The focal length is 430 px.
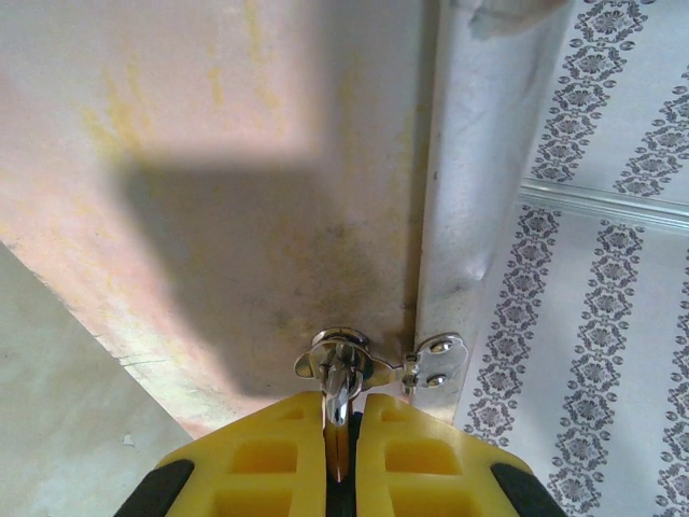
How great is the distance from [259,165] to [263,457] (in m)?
0.049

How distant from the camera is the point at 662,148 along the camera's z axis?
62.1 centimetres

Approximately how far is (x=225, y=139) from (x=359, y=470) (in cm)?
5.2

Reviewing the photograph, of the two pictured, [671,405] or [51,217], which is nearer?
[51,217]

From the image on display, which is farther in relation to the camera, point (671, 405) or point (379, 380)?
point (671, 405)

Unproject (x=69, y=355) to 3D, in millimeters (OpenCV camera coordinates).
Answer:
(-111, 39, 174)

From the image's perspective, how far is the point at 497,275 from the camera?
0.768 m

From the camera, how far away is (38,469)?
174 mm

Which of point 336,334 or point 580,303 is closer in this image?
point 336,334

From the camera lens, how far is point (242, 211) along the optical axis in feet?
0.226

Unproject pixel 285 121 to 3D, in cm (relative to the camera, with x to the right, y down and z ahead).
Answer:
(-0.7, -1.9, 5.8)

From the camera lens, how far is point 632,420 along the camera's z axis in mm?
633

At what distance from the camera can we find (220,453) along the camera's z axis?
6.6 cm

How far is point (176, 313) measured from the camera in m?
0.090

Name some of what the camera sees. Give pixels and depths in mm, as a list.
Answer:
- pink box (215, 162): 63 mm

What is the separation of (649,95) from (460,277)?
0.658 meters

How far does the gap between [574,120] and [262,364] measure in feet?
2.281

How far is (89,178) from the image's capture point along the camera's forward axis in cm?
6.6
